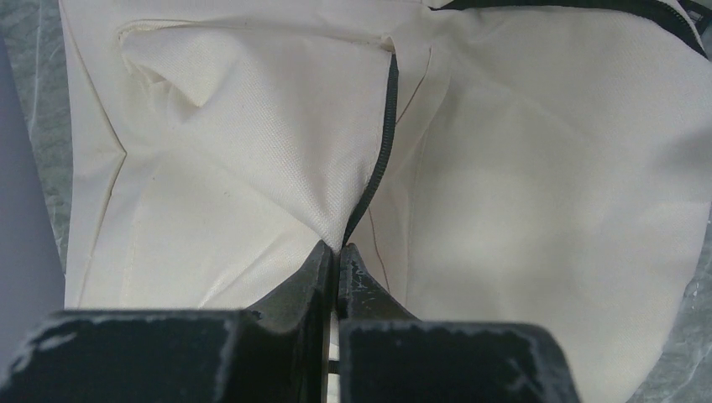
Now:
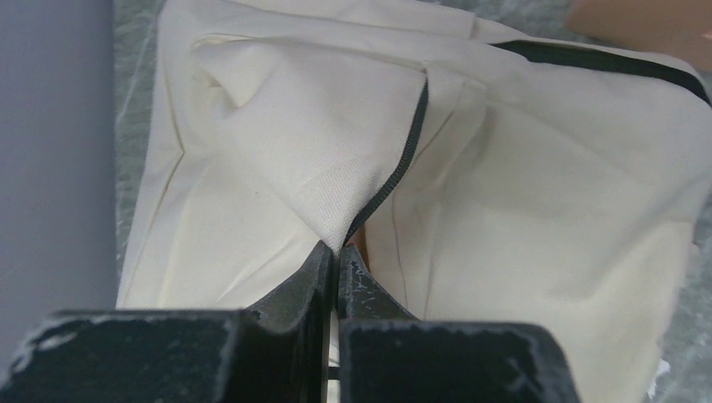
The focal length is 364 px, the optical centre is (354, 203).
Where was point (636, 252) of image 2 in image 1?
[611, 214]
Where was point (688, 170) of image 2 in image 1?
[666, 112]
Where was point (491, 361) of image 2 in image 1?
on the gripper
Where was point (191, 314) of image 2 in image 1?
on the gripper
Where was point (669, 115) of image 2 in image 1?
[639, 45]
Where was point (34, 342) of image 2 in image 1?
on the gripper
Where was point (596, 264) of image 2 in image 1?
[567, 232]
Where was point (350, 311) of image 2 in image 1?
on the gripper
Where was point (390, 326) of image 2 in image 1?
on the gripper
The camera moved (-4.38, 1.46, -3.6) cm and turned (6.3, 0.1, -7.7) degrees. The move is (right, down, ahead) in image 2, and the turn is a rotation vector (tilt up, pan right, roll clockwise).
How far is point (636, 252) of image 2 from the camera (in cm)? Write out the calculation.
Match in image 1: (611, 214)
Lens distortion: small
Without the rotation = (611, 214) rotated by (-6.3, -0.1, 7.7) degrees = (607, 289)
Parallax in y = 289 − 252 = 37 px
Pixels from centre = 289 − 203 = 86 px
Depth = (focal length × move down − pixels from centre × move ahead) ÷ parallax = (364 × 1.46 − 86 × (-3.6)) ÷ 37 = (531.44 − (-309.6)) ÷ 37 = 841.04 ÷ 37 = 22.7 cm
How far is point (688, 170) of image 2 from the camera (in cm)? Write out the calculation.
Match in image 1: (666, 112)
Lens distortion: small
Without the rotation = (666, 112) rotated by (-6.3, -0.1, 7.7) degrees = (667, 195)
Parallax in y = 195 − 170 = 25 px
Pixels from centre = 195 − 203 = -8 px
Depth = (focal length × move down − pixels from centre × move ahead) ÷ parallax = (364 × 1.46 − (-8) × (-3.6)) ÷ 25 = (531.44 − 28.8) ÷ 25 = 502.64 ÷ 25 = 20.1 cm
